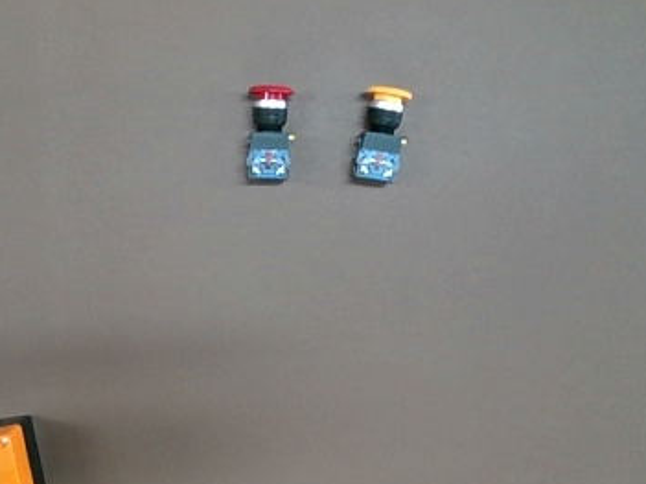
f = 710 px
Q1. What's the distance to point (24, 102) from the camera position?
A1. 60.9 cm

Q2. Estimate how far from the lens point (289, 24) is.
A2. 63.1 cm

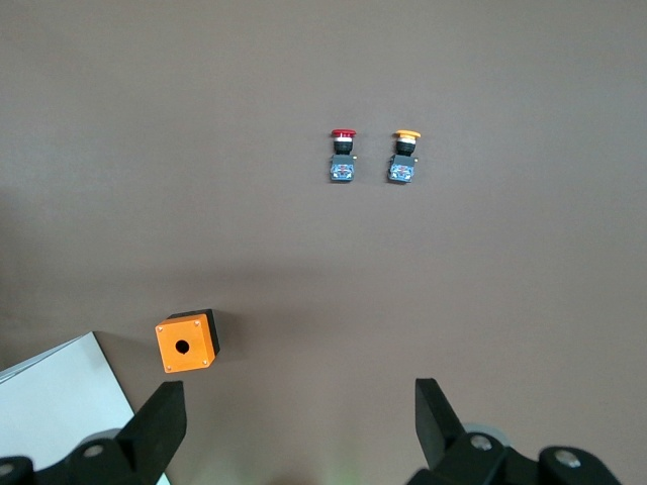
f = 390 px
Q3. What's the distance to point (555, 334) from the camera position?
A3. 66.4 cm

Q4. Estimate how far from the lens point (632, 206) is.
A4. 63.4 cm

